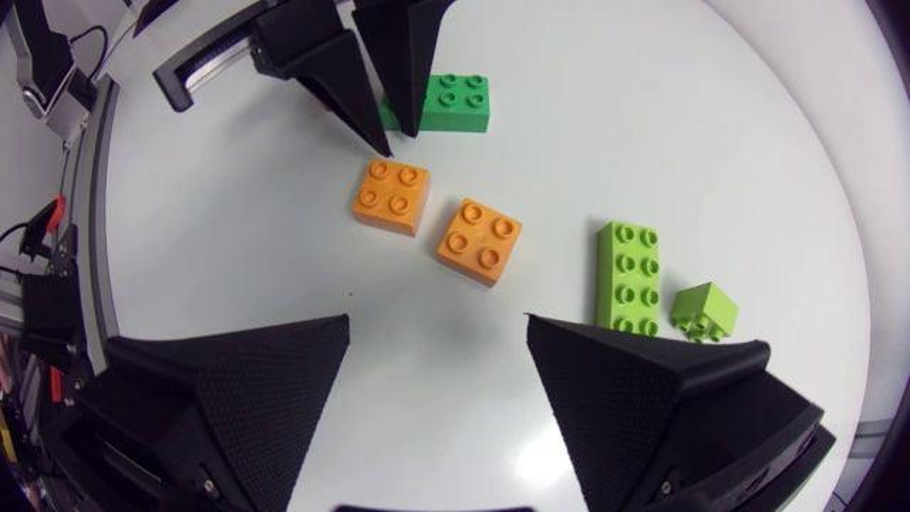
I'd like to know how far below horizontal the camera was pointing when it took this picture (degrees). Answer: 76
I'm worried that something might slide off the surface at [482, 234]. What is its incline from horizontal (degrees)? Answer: 3
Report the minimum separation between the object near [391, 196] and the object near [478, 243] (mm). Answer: 14
